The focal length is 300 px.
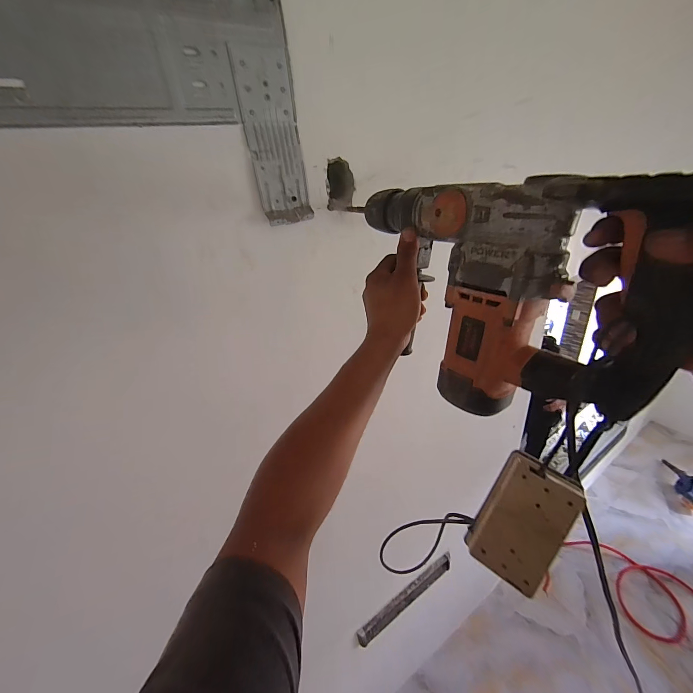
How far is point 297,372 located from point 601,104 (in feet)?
5.44

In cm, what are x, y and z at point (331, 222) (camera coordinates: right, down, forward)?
(-2.6, -21.6, 53.2)

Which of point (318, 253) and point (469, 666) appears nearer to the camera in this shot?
point (318, 253)

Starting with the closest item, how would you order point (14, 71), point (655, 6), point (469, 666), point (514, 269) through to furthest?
point (514, 269), point (14, 71), point (655, 6), point (469, 666)

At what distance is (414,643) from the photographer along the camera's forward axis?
174.1cm

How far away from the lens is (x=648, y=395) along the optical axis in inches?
9.70

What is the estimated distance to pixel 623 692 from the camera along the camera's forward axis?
1.54m

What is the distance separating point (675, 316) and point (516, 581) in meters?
0.26

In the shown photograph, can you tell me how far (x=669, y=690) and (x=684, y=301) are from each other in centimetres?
260.4

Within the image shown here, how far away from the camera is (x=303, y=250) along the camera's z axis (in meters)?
0.53

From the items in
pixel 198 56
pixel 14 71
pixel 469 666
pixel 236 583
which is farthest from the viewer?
pixel 469 666

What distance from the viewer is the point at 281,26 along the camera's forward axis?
39.5 cm

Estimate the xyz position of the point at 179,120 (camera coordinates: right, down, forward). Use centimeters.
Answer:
(-20.4, -27.6, 37.1)

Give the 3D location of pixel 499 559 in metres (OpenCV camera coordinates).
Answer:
(0.148, 0.205, 0.293)

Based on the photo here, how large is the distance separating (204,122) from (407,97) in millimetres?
312

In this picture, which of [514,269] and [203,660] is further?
[514,269]

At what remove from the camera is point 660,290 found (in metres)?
0.22

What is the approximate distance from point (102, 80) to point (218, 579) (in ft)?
1.66

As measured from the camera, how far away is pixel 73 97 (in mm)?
320

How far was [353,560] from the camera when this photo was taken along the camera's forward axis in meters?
1.83

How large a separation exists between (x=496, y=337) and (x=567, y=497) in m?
0.16

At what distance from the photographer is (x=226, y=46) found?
1.228ft

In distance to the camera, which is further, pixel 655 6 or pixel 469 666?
pixel 469 666
